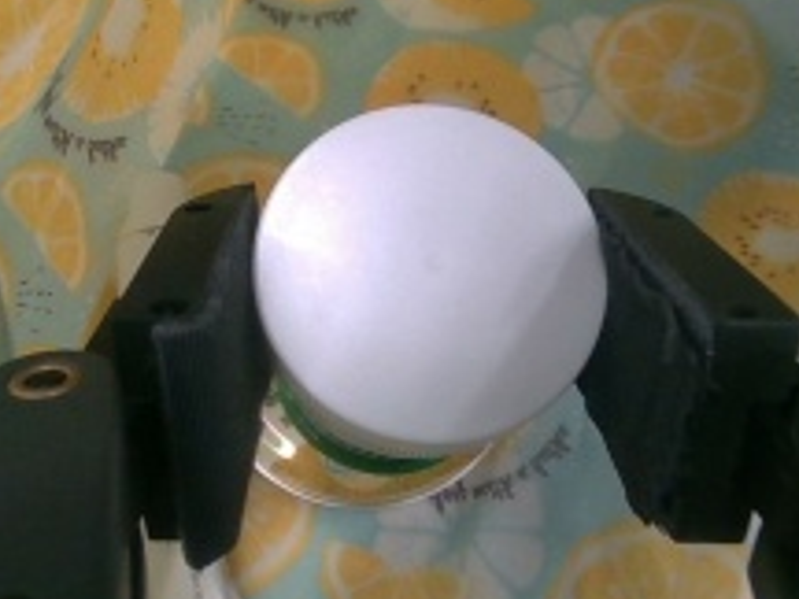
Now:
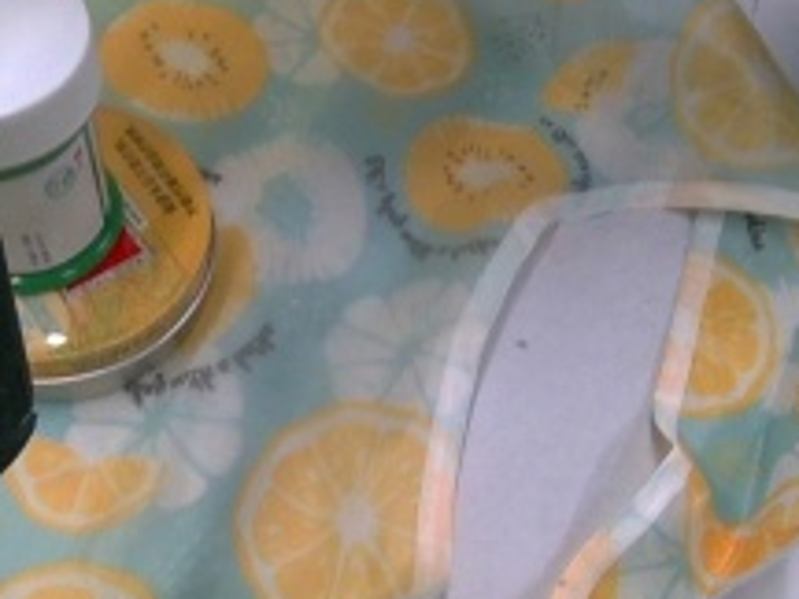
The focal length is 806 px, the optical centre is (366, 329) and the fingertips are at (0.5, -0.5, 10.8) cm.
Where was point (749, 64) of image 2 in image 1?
out of view
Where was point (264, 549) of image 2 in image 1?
out of view
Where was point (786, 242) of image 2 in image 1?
out of view
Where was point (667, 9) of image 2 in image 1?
out of view
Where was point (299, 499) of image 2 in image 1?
out of view
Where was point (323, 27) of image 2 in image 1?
[598, 66]
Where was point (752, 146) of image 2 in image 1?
out of view
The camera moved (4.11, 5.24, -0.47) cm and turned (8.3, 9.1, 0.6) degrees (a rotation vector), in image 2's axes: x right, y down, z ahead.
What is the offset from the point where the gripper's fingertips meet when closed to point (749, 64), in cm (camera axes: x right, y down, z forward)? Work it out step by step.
Same point in image 1: out of view, so can't triangulate
Depth ≈ 22.1 cm
Right of the camera = (x − centre x) × depth / focal length = (749 − 366) × 22.1 / 806 = 10.5 cm
Down from the camera = (y − centre y) × depth / focal length = (64 − 329) × 22.1 / 806 = -7.3 cm
Offset = (right, down, depth) − fingertips = (10.5, -7.3, 22.1) − (0.5, -0.5, 10.8) = (10.0, -6.8, 11.3) cm
Is that point where the fingertips would close? no
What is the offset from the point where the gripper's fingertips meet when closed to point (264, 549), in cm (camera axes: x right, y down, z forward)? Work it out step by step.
Same point in image 1: out of view, so can't triangulate
Depth ≈ 17.4 cm
Right of the camera = (x − centre x) × depth / focal length = (264 − 366) × 17.4 / 806 = -2.2 cm
Down from the camera = (y − centre y) × depth / focal length = (549 − 329) × 17.4 / 806 = 4.7 cm
Offset = (right, down, depth) − fingertips = (-2.2, 4.7, 17.4) − (0.5, -0.5, 10.8) = (-2.7, 5.2, 6.6) cm
Is that point where the fingertips would close? no
